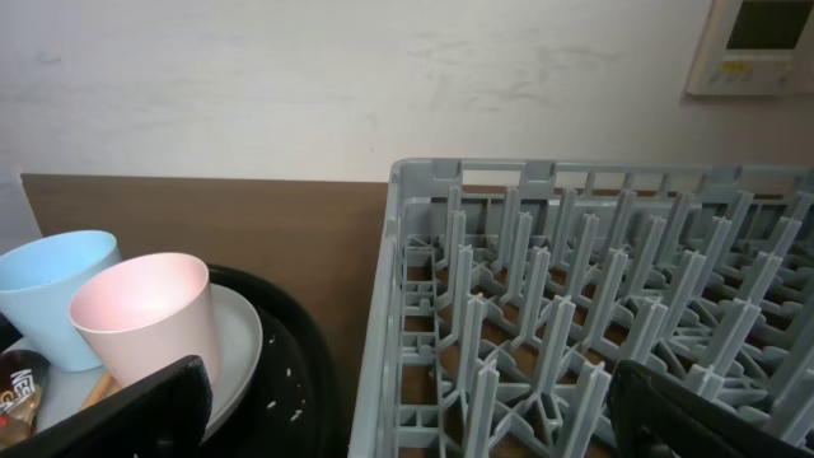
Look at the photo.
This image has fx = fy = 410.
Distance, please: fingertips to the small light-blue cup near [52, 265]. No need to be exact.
336mm.
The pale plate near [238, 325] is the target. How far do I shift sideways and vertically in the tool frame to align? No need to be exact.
137mm left, 142mm down.
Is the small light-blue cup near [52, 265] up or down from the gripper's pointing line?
Down.
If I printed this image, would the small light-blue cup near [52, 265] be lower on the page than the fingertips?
No.
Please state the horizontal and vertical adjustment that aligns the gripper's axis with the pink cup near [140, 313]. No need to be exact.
182mm left, 100mm down.
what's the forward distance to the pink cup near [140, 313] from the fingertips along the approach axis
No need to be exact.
159mm.
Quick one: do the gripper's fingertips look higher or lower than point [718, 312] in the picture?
Lower.
